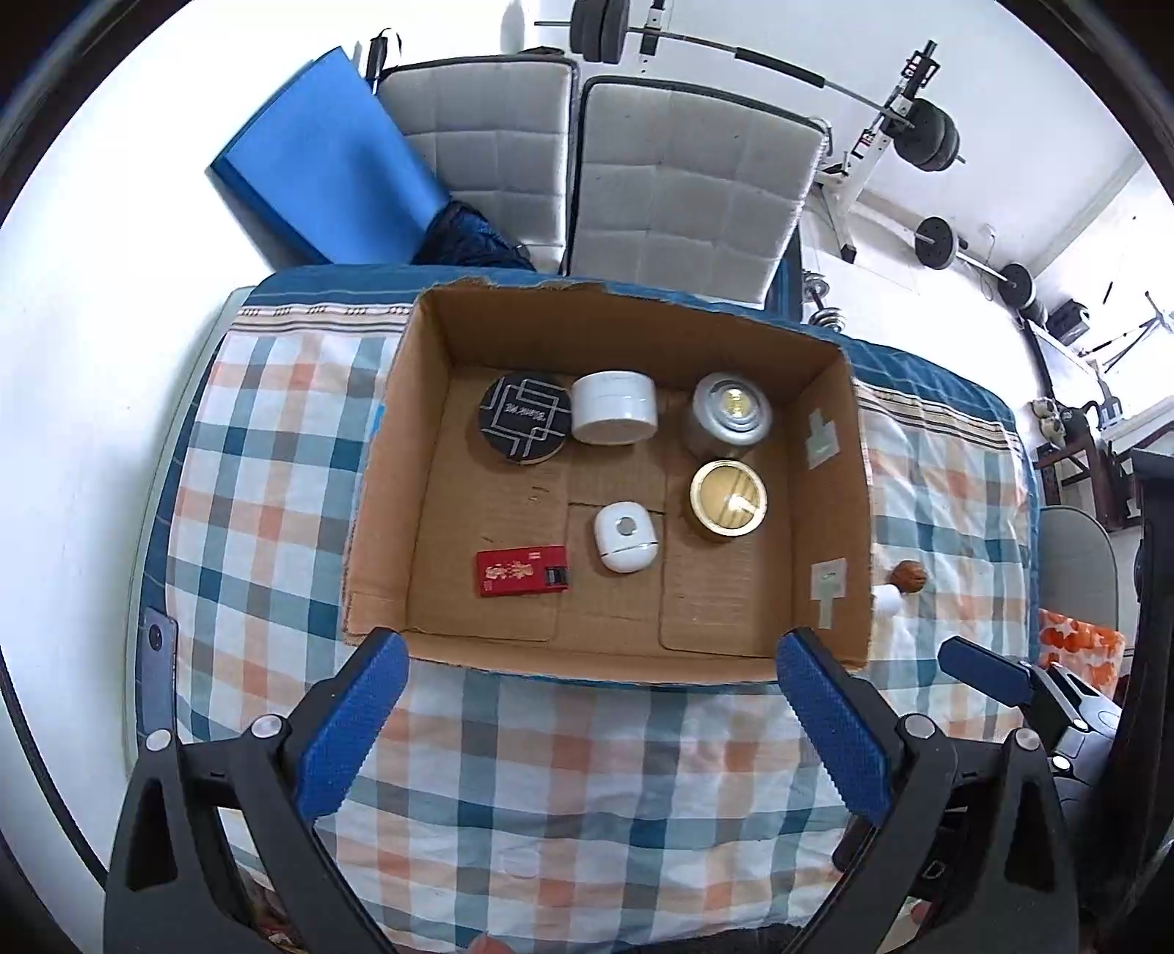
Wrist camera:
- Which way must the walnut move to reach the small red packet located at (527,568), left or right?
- left
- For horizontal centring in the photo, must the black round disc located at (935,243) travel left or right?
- left
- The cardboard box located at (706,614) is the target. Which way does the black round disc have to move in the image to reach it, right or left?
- left
